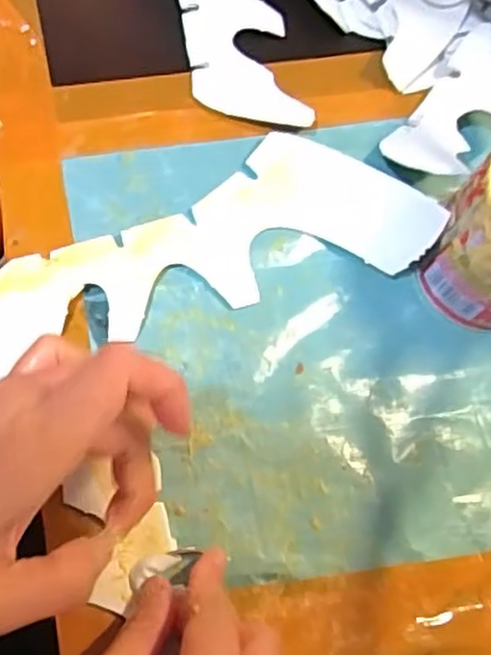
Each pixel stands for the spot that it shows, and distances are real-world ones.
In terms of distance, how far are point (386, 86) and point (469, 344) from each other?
0.141 m

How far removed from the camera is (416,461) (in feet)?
1.043

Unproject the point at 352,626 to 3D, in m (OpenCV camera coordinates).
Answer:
(0.046, 0.128, 0.285)

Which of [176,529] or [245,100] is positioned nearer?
[176,529]

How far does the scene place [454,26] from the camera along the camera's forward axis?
0.389 m

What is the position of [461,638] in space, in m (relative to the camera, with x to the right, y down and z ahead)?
(0.092, 0.134, 0.290)

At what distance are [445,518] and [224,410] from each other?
10.9 cm

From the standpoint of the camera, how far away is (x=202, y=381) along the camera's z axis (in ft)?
1.044

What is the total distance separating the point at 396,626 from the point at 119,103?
0.283 m

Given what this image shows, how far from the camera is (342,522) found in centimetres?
30.0

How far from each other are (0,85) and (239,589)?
10.83 inches

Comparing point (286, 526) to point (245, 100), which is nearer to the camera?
point (286, 526)

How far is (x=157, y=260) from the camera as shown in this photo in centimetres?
33.2

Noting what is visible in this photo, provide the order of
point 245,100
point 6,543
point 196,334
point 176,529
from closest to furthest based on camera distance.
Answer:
1. point 6,543
2. point 176,529
3. point 196,334
4. point 245,100

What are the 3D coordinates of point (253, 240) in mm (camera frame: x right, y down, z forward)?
(2, -40, 347)

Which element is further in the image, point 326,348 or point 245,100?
point 245,100

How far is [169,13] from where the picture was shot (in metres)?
0.391

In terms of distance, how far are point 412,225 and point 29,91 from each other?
0.201m

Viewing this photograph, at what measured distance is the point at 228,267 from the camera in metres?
0.339

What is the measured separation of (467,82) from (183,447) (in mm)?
229

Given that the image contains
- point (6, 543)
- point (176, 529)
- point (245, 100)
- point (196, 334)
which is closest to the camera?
point (6, 543)

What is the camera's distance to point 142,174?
351 mm

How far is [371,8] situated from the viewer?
0.393 meters
